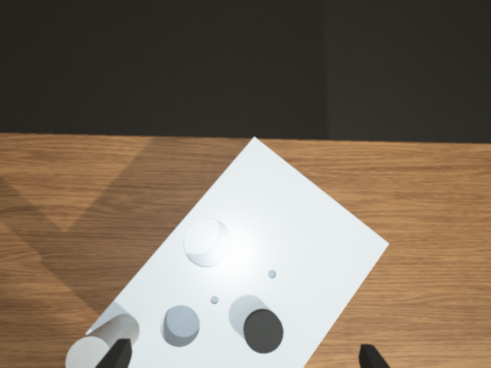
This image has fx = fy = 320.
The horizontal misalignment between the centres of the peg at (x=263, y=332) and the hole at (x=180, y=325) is 0.068 meters.
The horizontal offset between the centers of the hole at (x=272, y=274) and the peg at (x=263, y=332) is 0.045 meters.
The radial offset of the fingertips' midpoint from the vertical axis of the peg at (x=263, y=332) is 0.038 meters.
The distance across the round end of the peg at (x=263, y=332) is 0.032 meters.
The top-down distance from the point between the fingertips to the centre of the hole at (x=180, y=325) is 0.053 meters.
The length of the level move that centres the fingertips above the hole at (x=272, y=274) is 0.034 meters.
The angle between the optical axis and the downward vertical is 11 deg.
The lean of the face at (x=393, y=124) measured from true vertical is 90 deg.
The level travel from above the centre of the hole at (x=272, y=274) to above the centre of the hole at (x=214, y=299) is 0.053 meters.
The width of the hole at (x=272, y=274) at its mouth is 0.007 meters.
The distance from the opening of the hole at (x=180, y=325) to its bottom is 0.028 meters.
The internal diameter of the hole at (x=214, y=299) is 0.007 meters.
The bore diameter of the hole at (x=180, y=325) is 0.033 meters.
